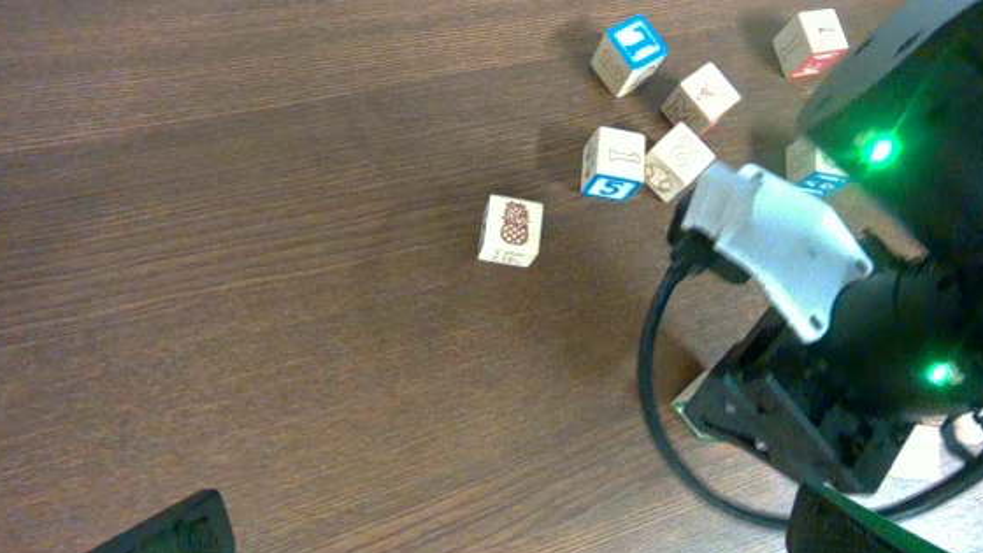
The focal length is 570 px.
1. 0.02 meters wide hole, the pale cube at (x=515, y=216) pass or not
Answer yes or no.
No
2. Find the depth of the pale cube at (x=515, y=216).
12.3 inches
